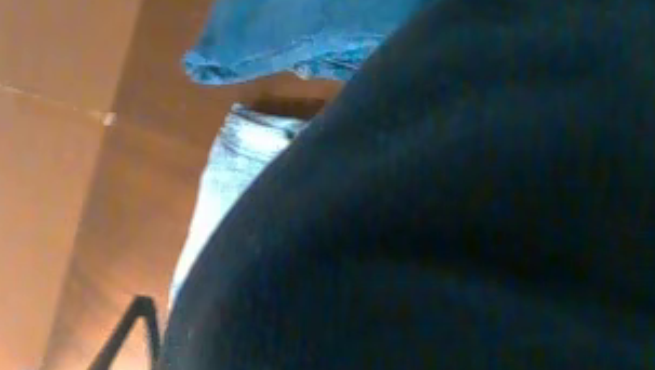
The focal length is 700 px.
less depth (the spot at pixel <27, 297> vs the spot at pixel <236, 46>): the spot at pixel <236, 46>
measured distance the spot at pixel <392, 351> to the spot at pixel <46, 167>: 0.898 m
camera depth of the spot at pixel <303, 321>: 0.081 m
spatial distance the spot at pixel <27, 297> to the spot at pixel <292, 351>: 0.936 m
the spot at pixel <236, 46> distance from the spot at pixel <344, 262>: 0.632 m
